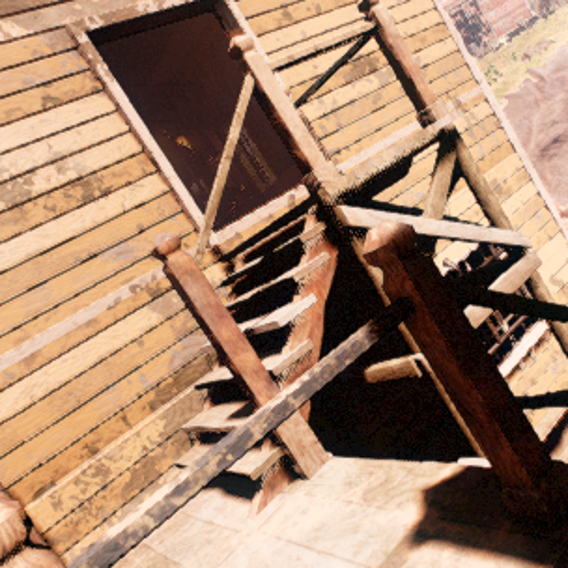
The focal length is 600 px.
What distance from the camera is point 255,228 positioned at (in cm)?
609

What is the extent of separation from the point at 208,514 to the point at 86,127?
350cm

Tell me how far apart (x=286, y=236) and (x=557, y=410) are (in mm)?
4362

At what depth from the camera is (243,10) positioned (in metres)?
6.58

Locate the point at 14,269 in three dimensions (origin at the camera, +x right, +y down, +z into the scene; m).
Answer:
(-2.11, -0.12, 5.10)

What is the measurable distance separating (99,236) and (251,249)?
1.29m

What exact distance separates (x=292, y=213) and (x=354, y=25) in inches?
156

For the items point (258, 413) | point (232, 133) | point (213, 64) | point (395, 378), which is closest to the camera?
point (258, 413)

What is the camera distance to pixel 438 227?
4440mm

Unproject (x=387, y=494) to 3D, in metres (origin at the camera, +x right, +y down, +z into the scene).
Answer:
(0.52, 1.02, 2.88)

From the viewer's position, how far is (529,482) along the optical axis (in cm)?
196

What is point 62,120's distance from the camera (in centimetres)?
550

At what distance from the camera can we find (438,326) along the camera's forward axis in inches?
75.3

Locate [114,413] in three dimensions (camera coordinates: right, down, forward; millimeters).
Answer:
(-1354, 1067, 5176)

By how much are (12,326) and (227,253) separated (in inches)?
75.3

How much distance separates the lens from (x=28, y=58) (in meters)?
5.48

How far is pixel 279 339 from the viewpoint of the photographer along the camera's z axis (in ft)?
19.5

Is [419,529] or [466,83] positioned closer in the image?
[419,529]

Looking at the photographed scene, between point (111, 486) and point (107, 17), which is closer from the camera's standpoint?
point (111, 486)

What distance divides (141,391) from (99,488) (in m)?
0.81

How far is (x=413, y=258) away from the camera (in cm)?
195

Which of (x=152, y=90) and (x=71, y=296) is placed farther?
(x=152, y=90)

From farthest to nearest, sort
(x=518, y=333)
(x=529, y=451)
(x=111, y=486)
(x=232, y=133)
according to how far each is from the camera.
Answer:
(x=518, y=333)
(x=111, y=486)
(x=232, y=133)
(x=529, y=451)
